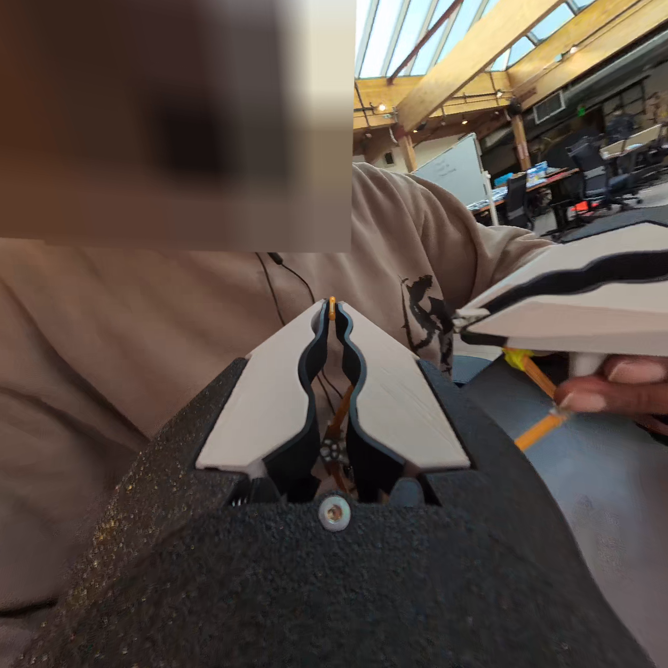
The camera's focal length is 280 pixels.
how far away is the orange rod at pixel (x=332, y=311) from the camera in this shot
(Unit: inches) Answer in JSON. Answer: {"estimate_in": 5.2}
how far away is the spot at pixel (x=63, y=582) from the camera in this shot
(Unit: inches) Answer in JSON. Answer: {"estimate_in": 6.9}
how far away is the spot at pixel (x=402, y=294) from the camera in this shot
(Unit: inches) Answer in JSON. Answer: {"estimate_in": 11.8}
